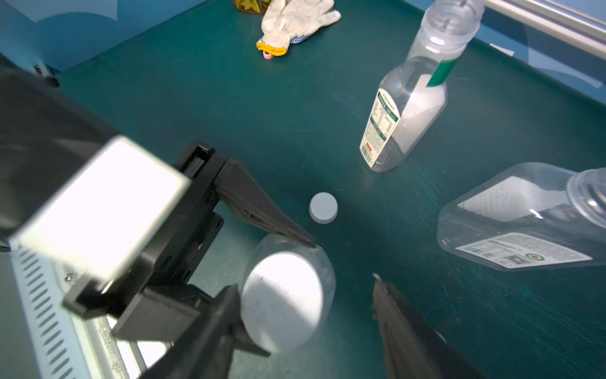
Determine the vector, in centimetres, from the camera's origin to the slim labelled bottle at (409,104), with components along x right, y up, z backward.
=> (10.9, 7.0, -21.8)
